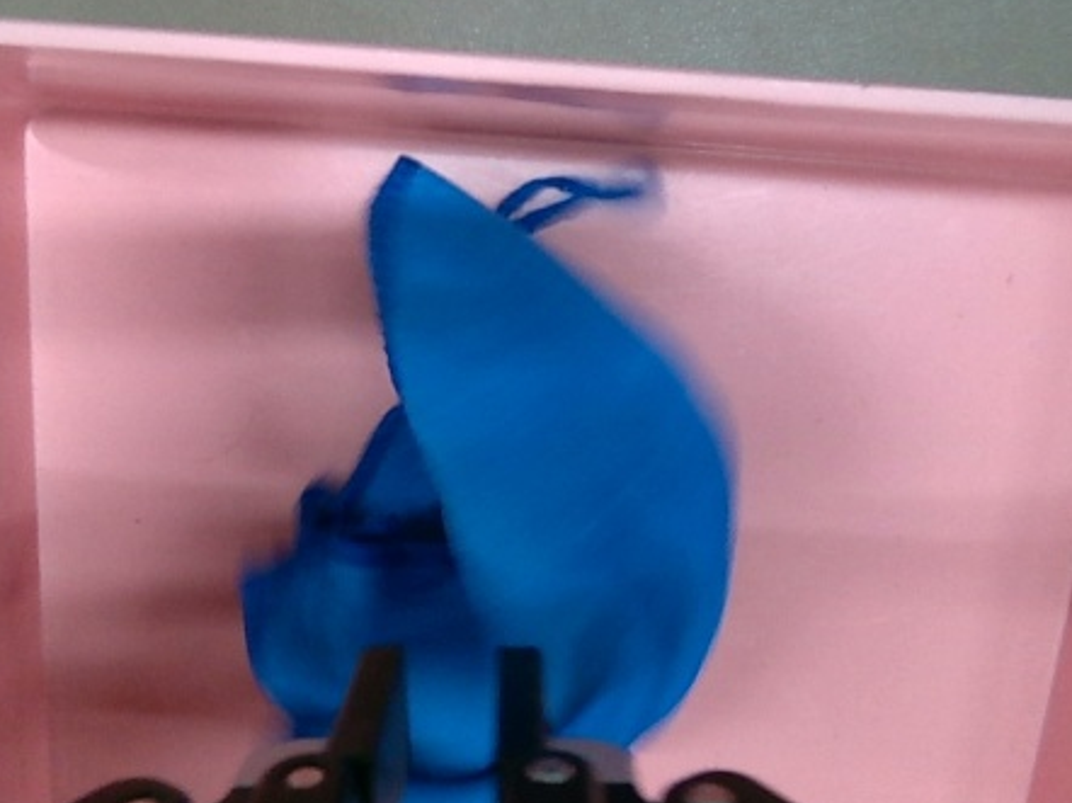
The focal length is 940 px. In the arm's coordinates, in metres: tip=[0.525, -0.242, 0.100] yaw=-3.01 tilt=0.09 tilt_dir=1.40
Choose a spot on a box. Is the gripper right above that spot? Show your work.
Box: at (54, 348)
Spot straight below the gripper: (453, 668)
Gap right in the image ≈ -0.117 m
Gap up in the image ≈ 0.044 m
Image right, in the arm's axes = (cos(yaw), sin(yaw)) = (cos(-3.01), sin(-3.01)) = (-0.991, -0.131)
Image up, in the arm's axes = (-sin(yaw), cos(yaw)) = (0.131, -0.991)
Move = gap right * image right + gap up * image up = -0.117 * (-0.991, -0.131) + 0.044 * (0.131, -0.991) = (0.122, -0.028) m
New position = tip + move = (0.525, -0.242) + (0.122, -0.028) = (0.647, -0.270) m
Length of the move = sqrt(0.122^2 + (-0.028)^2) = 0.125 m
Lined up (within 0.02 m)? 0.125 >= 0.02, so no
